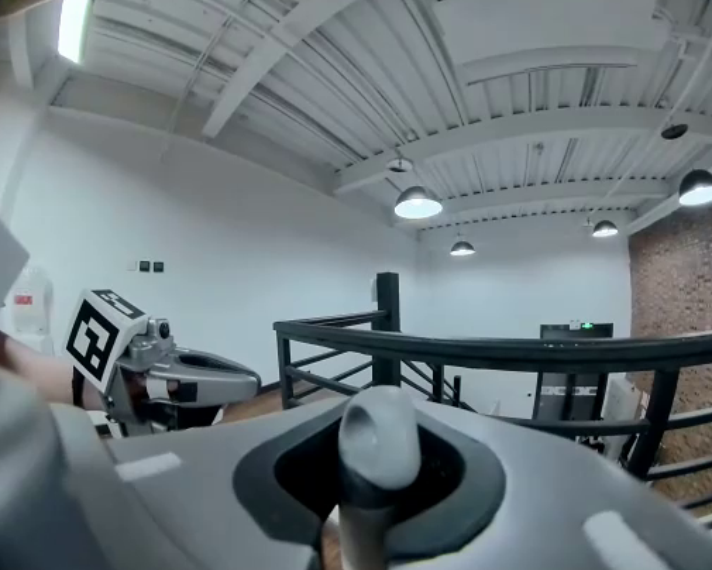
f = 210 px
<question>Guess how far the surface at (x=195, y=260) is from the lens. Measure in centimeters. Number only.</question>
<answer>176.5</answer>
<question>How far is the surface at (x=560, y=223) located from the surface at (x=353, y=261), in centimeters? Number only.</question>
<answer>514.9</answer>
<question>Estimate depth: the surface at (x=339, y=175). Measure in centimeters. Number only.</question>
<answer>307.3</answer>
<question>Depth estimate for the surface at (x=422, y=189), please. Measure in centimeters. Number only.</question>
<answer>191.2</answer>
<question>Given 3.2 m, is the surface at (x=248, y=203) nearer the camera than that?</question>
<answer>yes</answer>
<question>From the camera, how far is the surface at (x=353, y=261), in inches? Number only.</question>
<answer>140.0</answer>
